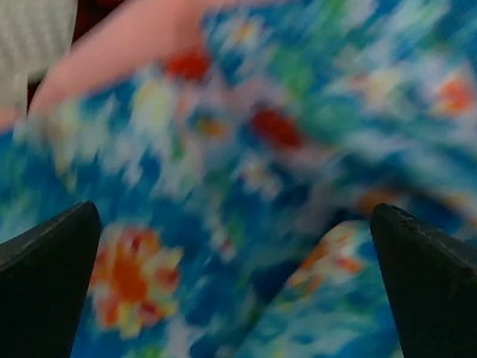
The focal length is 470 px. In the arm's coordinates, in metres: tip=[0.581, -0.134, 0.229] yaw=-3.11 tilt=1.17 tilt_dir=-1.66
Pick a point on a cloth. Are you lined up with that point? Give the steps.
Cloth: pixel (216, 183)
Spot straight below the gripper: (207, 235)
Error right in the image ≈ 0.003 m
Error up in the image ≈ 0.022 m
Image right, in the arm's axes = (cos(yaw), sin(yaw)) = (cos(-3.11), sin(-3.11)) = (-1.000, -0.032)
Image up, in the arm's axes = (-sin(yaw), cos(yaw)) = (0.032, -1.000)
Move = error right × image right + error up × image up = 0.003 × (-1.000, -0.032) + 0.022 × (0.032, -1.000) = (-0.002, -0.022) m
Target = tip + move = (0.581, -0.134) + (-0.002, -0.022) = (0.579, -0.156) m
Distance to move = √((-0.002)² + (-0.022)²) = 0.022 m
Lined up (within 0.02 m)? 0.022 ≥ 0.02, so no
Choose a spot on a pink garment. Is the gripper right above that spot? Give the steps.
Pink garment: pixel (159, 29)
Spot straight below the gripper: (207, 235)
Error right in the image ≈ -0.025 m
Error up in the image ≈ 0.099 m
Image right, in the arm's axes = (cos(yaw), sin(yaw)) = (cos(-3.11), sin(-3.11)) = (-1.000, -0.032)
Image up, in the arm's axes = (-sin(yaw), cos(yaw)) = (0.032, -1.000)
Move = error right × image right + error up × image up = -0.025 × (-1.000, -0.032) + 0.099 × (0.032, -1.000) = (0.028, -0.098) m
Target = tip + move = (0.581, -0.134) + (0.028, -0.098) = (0.609, -0.232) m
Distance to move = √(0.028² + (-0.098)²) = 0.102 m
Lined up (within 0.02 m)? 0.102 ≥ 0.02, so no
